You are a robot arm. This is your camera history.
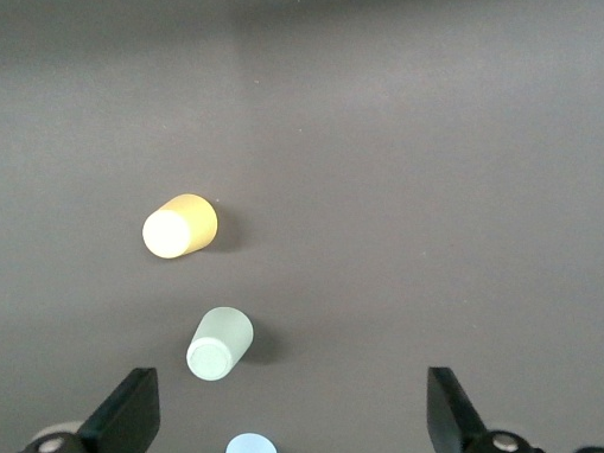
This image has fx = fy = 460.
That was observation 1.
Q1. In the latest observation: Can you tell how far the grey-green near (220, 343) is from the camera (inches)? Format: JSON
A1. {"value_in": 21.5}

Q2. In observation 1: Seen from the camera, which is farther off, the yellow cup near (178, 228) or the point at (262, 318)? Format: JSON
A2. {"value": "point at (262, 318)"}

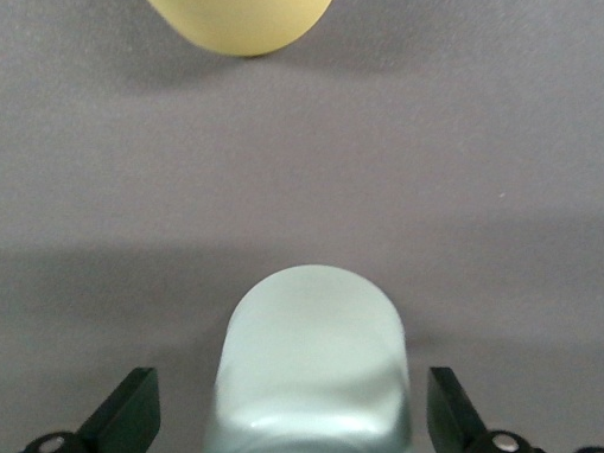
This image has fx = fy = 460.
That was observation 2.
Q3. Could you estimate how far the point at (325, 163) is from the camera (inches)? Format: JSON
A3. {"value_in": 7.2}

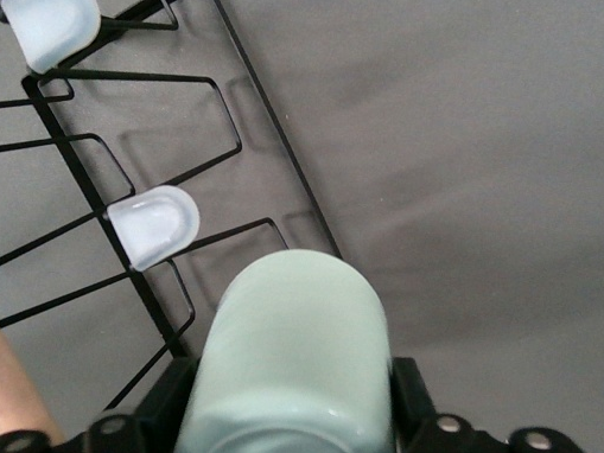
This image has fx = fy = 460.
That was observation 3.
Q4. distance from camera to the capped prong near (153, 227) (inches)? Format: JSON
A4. {"value_in": 5.2}

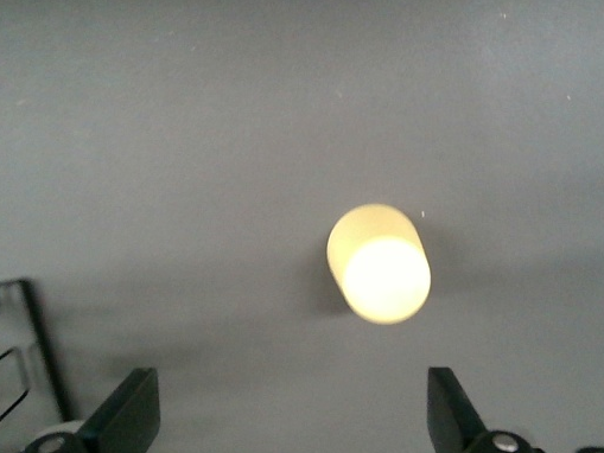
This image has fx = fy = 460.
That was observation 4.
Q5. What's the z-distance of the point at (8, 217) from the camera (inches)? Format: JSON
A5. {"value_in": 14.9}

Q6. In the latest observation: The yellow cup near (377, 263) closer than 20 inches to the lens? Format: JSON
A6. {"value": true}

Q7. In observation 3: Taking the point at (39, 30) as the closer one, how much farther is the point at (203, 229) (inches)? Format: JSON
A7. {"value_in": 7.0}

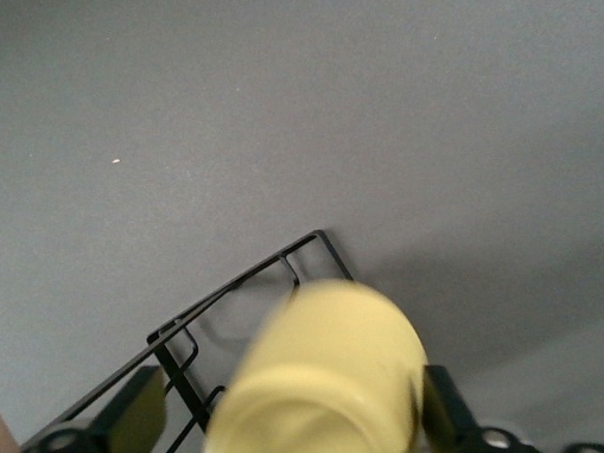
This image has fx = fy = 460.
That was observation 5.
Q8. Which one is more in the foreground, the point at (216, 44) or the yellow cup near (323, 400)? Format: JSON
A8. {"value": "yellow cup near (323, 400)"}

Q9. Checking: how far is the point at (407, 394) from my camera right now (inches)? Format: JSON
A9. {"value_in": 5.7}

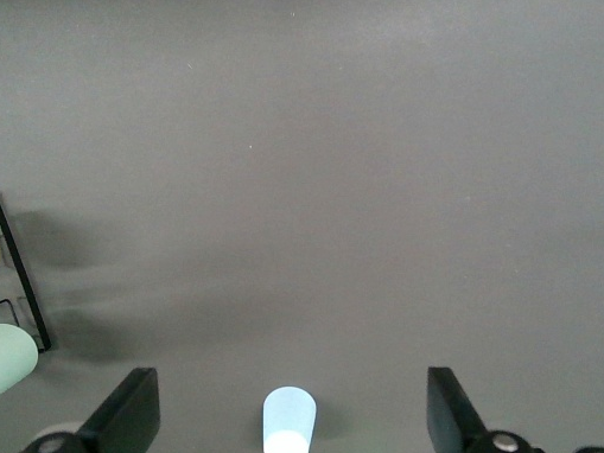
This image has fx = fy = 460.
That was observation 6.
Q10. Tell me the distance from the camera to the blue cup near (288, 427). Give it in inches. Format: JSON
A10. {"value_in": 22.9}

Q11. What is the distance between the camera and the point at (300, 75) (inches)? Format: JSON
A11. {"value_in": 21.4}

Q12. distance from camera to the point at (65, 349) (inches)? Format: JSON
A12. {"value_in": 25.4}

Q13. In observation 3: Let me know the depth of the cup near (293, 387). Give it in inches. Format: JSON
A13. {"value_in": 4.8}

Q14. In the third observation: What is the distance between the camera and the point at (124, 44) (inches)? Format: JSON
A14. {"value_in": 10.8}

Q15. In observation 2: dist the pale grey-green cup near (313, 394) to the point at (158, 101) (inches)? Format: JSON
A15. {"value_in": 4.9}

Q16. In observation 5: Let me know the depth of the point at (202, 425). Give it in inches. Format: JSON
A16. {"value_in": 11.8}

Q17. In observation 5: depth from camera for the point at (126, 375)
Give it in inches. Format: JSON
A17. {"value_in": 11.6}

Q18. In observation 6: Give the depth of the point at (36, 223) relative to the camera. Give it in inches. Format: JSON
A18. {"value_in": 23.5}

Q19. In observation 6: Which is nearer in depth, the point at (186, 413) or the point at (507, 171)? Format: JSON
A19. {"value": "point at (507, 171)"}

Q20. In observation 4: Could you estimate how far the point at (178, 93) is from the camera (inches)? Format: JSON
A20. {"value_in": 14.0}

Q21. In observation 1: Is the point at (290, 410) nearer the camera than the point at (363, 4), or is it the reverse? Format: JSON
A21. {"value": "point at (363, 4)"}

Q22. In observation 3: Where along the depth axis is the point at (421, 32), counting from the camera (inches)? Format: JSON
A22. {"value_in": 9.8}

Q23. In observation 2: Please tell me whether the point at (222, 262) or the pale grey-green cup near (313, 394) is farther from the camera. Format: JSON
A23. {"value": "point at (222, 262)"}

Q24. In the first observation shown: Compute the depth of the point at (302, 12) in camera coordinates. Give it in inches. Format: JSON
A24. {"value_in": 22.0}

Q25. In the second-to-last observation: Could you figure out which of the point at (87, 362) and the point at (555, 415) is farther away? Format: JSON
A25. {"value": "point at (87, 362)"}

